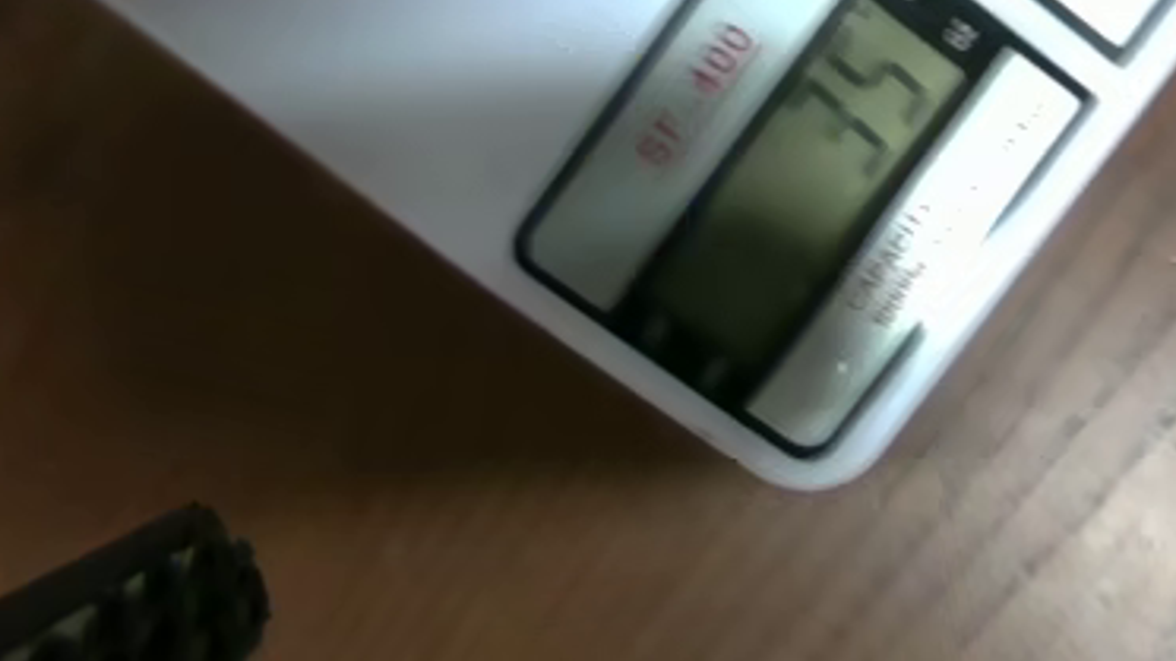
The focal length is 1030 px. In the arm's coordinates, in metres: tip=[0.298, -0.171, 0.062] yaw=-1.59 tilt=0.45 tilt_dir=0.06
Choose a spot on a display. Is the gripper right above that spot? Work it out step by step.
Display: at (741, 276)
Where the gripper would land: (750, 452)
Offset right in the image ≈ -0.001 m
Offset up in the image ≈ 0.026 m
Image right, in the arm's axes = (cos(yaw), sin(yaw)) = (cos(-1.59), sin(-1.59)) = (-0.019, -1.000)
Image up, in the arm's axes = (-sin(yaw), cos(yaw)) = (1.000, -0.019)
Move = offset right · image right + offset up · image up = -0.001 · (-0.019, -1.000) + 0.026 · (1.000, -0.019) = (0.026, 0.001) m
Target = tip + move = (0.298, -0.171) + (0.026, 0.001) = (0.324, -0.170) m
Length of the move = √(0.026² + 0.001²) = 0.026 m
Lined up (within 0.02 m)? 0.026 ≥ 0.02, so no
